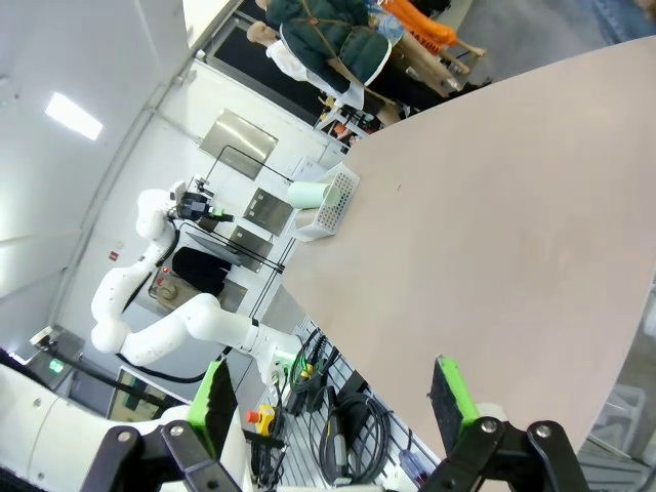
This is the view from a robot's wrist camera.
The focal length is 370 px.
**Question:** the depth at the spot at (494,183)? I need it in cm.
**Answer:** Around 51 centimetres.

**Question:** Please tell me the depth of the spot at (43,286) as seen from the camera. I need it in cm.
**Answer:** Around 335 centimetres.

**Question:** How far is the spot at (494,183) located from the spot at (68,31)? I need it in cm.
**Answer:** Around 269 centimetres.

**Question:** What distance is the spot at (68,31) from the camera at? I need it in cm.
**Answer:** Around 169 centimetres.

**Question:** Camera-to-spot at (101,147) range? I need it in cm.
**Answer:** Around 332 centimetres.

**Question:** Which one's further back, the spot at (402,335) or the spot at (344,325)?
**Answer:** The spot at (344,325).

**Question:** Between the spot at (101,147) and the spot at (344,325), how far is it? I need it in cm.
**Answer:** Around 379 centimetres.

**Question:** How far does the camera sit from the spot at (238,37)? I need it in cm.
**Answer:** Around 412 centimetres.

